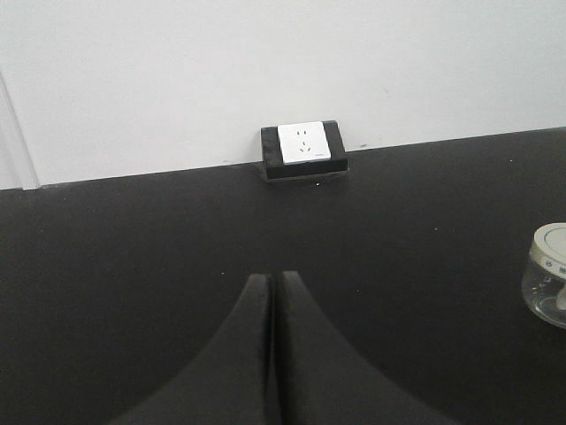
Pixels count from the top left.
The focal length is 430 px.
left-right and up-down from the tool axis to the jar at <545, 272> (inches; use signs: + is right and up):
(+10, -6)
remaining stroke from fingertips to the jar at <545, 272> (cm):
24
